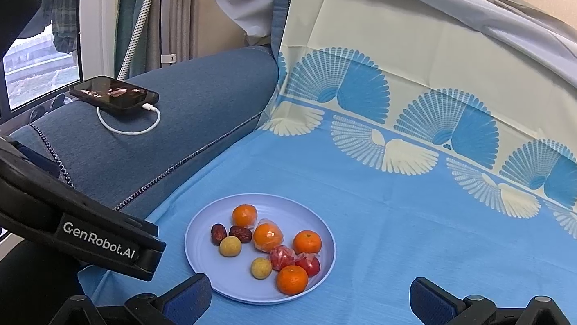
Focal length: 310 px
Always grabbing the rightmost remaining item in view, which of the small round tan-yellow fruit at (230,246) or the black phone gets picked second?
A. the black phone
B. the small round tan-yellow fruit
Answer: A. the black phone
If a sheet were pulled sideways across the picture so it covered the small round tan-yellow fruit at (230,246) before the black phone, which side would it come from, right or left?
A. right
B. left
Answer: A. right
